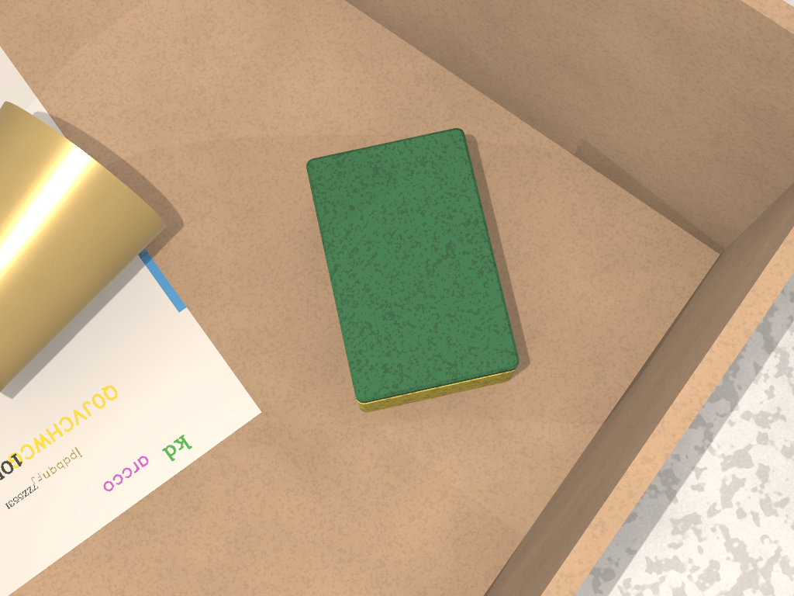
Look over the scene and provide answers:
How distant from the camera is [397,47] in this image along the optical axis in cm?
48.9

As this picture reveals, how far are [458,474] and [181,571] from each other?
0.103m

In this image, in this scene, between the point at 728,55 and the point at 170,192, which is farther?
the point at 170,192

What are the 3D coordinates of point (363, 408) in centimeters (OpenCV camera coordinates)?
(-1.2, 3.9, 44.9)

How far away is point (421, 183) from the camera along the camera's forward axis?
0.442 m

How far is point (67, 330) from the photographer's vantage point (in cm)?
46.8

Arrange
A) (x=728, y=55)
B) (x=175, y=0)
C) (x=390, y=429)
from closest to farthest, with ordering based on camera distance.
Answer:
(x=728, y=55), (x=390, y=429), (x=175, y=0)

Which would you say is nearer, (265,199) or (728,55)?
(728,55)

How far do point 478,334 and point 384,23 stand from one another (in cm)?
13.3

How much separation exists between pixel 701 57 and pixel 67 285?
213 mm

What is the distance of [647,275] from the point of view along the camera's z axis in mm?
470

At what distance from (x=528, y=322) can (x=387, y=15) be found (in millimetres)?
125

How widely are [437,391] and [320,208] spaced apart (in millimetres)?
75

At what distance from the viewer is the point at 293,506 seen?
1.493 ft

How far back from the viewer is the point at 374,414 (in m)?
0.461

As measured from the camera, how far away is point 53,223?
1.354ft

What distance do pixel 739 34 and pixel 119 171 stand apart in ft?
0.804

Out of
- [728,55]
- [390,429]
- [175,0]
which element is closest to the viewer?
[728,55]

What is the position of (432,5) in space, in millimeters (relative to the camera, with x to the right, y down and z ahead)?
(12, -100, 442)

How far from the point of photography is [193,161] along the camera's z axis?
18.92 inches

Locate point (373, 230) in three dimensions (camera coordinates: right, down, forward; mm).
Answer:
(-8, -23, 438)

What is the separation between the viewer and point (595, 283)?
18.50 inches
